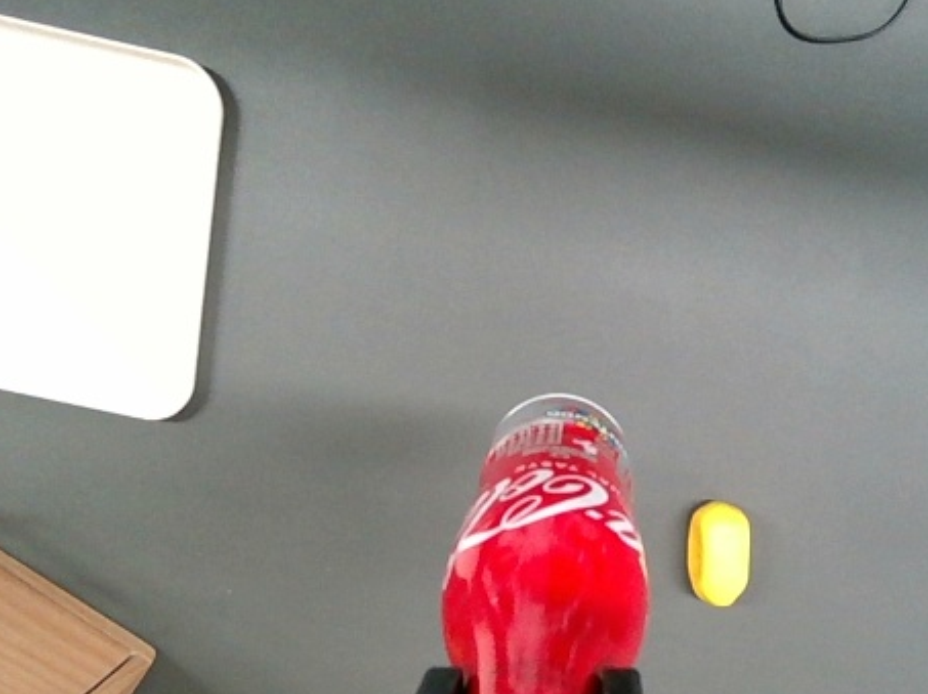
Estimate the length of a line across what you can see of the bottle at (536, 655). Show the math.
Actual span ≈ 3.8 cm
Edges: (449, 655), (635, 656)
Span in the image = √((635 − 449)² + (656 − 655)²) = 186 px
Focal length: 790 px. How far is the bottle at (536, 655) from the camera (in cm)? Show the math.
Depth = focal length × actual span ÷ span in the image = 790 × 3.8 ÷ 186 = 16.1 cm
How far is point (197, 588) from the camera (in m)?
0.648
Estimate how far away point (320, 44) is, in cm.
55.1
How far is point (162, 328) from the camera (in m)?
0.597
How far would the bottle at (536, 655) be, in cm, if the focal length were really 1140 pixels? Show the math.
Depth = focal length × actual span ÷ span in the image = 1140 × 3.8 ÷ 186 = 23.3 cm
